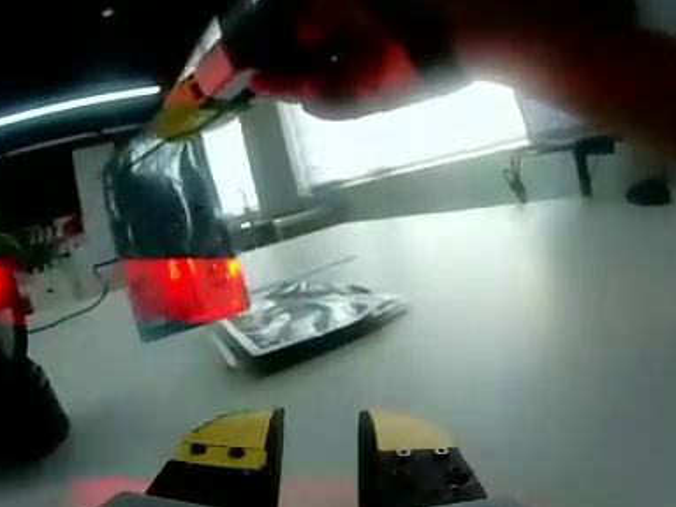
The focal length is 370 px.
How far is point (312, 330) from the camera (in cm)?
30.8
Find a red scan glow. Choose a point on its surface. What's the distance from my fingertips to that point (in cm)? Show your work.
Where the fingertips would meet: pixel (303, 411), depth ≈ 12.4 cm
Red scan glow: pixel (194, 291), depth ≈ 24.7 cm
Ahead = object depth − fingertip depth = 24.7 − 12.4 = 12.3 cm
Right of the fingertips ≈ -7.7 cm
Down from the fingertips ≈ -3.4 cm
Distance = √(ahead² + right² + down²) = √(12.3² + (-7.7)² + (-3.4)²) = 14.9 cm
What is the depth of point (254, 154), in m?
2.74
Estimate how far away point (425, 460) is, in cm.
8.0
